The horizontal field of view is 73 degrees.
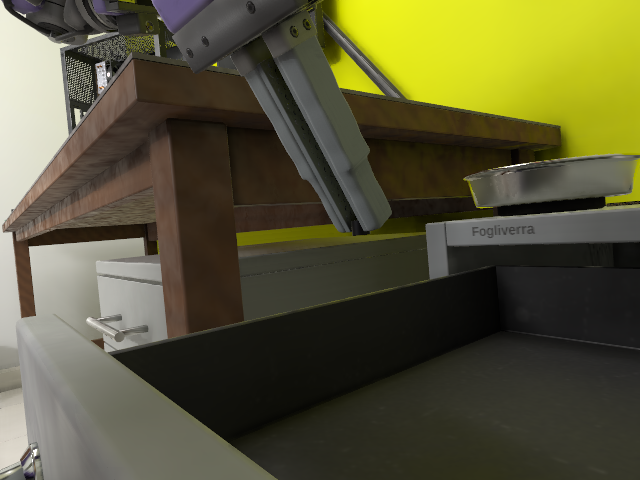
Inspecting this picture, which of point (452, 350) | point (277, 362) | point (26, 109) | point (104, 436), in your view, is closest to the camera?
point (104, 436)

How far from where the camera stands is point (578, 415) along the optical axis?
22.7 centimetres

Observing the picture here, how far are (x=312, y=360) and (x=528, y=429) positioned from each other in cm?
12.2

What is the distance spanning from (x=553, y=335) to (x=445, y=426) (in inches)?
7.50

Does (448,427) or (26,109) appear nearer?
(448,427)

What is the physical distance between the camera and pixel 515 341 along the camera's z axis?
364 mm

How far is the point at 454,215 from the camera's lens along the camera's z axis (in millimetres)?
845

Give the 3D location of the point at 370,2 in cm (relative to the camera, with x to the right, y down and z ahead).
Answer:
(11.2, -52.8, 96.7)

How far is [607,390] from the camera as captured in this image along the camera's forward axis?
0.254 m

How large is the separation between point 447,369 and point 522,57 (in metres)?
0.615

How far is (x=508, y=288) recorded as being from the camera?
0.393 meters

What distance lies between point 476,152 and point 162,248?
445 millimetres

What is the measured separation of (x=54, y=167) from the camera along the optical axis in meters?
0.582

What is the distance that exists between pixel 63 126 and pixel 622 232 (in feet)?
8.137

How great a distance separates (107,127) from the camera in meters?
0.350

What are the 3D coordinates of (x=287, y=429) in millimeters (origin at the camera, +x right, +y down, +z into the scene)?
(-18, 104, 240)

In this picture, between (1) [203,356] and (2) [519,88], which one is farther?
(2) [519,88]

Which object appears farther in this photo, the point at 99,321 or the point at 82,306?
the point at 82,306

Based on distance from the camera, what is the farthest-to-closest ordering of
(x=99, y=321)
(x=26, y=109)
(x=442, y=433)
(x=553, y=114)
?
(x=26, y=109) > (x=553, y=114) > (x=99, y=321) > (x=442, y=433)

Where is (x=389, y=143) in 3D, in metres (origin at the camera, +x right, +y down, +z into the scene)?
(0.079, -0.110, 0.497)

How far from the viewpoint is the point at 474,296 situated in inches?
14.90

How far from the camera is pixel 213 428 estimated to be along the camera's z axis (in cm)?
22.7

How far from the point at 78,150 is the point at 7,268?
2.001m
